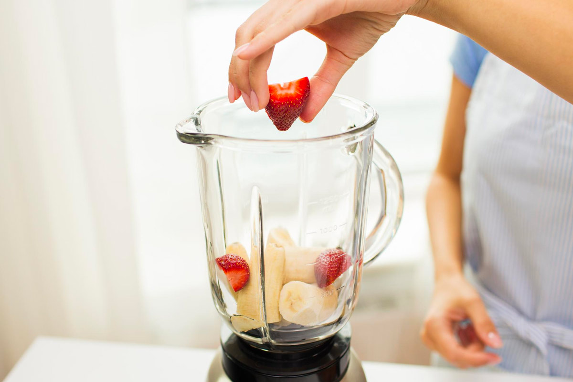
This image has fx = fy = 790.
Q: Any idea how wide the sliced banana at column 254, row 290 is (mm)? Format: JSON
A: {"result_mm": 28}
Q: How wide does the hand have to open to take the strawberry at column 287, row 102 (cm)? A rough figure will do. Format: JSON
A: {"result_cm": 3}
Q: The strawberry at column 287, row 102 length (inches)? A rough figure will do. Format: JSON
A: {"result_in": 2}
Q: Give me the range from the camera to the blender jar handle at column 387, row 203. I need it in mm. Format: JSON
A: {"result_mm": 663}
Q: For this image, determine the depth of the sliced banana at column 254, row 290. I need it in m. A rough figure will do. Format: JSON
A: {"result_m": 0.62}
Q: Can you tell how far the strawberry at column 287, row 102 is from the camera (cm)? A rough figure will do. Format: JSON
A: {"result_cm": 62}
